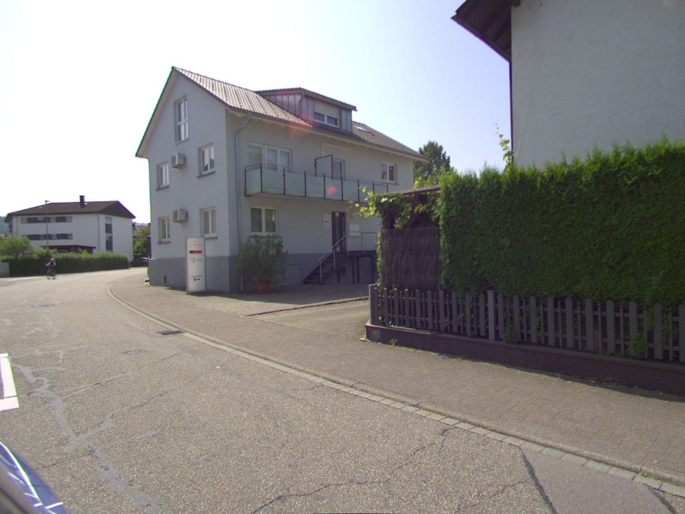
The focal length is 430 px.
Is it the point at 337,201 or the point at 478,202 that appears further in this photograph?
the point at 337,201

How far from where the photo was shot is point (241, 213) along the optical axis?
59.5ft

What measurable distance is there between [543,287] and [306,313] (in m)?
7.37

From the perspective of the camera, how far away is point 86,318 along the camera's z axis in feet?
40.7

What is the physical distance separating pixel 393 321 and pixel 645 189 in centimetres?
407

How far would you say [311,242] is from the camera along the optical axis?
20.9 m

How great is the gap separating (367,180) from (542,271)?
19.2 metres

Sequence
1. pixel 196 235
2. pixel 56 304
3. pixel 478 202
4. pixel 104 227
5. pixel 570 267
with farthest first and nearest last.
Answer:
pixel 104 227 → pixel 196 235 → pixel 56 304 → pixel 478 202 → pixel 570 267

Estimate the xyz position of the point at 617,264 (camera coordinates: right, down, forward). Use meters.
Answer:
(3.07, 0.08, 4.66)

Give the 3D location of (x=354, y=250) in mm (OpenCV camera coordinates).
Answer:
(649, -341, 23000)

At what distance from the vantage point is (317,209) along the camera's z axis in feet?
69.7

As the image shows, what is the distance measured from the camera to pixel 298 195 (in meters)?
18.8

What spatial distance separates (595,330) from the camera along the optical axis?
4924 millimetres

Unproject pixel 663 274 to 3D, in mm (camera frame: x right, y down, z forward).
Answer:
(3379, 179, 4370)

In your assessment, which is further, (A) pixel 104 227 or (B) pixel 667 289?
(A) pixel 104 227

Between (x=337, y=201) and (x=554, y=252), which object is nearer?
(x=554, y=252)

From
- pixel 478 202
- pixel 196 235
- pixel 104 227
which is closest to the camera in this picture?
pixel 478 202

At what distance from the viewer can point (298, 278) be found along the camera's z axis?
799 inches

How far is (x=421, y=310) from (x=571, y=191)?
2.72 meters

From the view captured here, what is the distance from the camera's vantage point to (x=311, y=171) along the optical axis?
68.8 ft

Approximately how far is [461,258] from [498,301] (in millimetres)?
787

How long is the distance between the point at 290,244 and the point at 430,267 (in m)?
13.9

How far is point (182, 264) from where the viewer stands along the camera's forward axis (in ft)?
68.2
